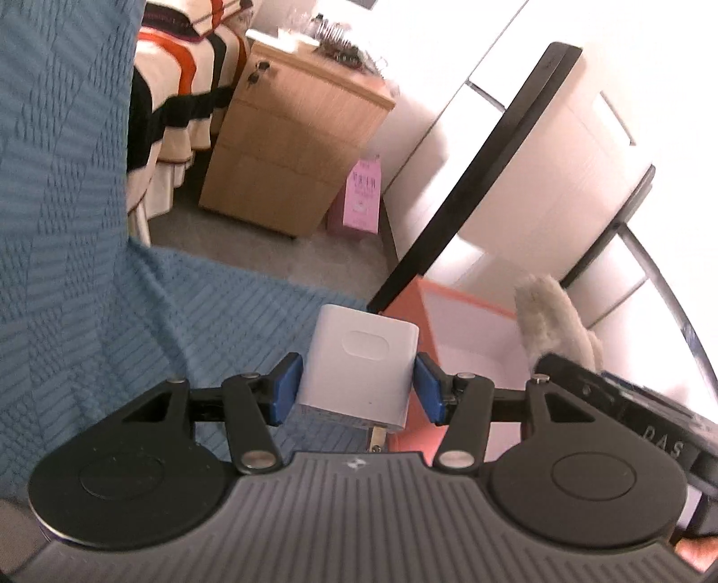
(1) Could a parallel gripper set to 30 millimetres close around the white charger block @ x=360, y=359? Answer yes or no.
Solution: no
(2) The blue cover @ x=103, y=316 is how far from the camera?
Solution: 0.310 metres
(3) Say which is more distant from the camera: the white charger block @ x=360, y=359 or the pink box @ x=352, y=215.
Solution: the pink box
